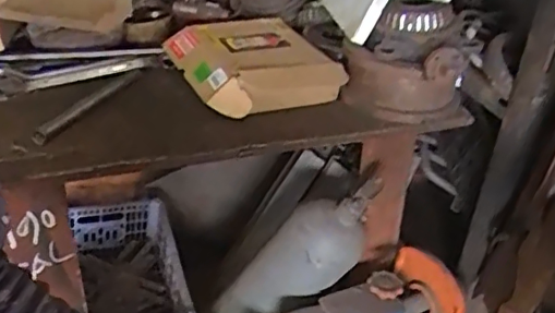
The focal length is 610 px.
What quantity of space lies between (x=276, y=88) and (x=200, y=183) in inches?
33.05

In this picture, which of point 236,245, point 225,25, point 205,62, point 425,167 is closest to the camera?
point 205,62

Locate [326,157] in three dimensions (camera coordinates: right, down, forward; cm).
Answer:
(10.5, 0.2, 130.0)

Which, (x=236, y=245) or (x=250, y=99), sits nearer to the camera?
(x=250, y=99)

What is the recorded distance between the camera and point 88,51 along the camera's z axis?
120.5 centimetres

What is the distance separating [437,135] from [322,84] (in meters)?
0.45

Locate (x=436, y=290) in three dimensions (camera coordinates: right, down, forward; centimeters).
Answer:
(31.0, 26.1, 118.0)

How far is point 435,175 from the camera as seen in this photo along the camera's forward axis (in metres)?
1.48

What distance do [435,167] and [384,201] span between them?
367 mm

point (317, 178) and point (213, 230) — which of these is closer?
point (317, 178)

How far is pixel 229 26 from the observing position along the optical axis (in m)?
1.24

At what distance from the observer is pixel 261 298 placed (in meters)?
1.20

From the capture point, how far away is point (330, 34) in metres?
1.16

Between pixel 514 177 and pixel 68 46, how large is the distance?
35.48 inches

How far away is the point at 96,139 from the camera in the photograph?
1083mm

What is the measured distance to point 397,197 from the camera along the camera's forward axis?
1.13m

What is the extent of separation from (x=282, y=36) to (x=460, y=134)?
17.01 inches

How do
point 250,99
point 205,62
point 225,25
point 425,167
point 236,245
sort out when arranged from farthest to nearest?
point 236,245 > point 425,167 > point 225,25 > point 205,62 > point 250,99

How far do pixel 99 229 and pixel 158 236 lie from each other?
5.98 inches

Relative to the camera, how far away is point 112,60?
1178 mm

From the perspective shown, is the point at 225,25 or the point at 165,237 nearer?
the point at 225,25

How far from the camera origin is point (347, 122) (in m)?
1.00

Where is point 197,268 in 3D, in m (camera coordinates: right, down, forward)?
(-0.237, 0.335, 1.807)
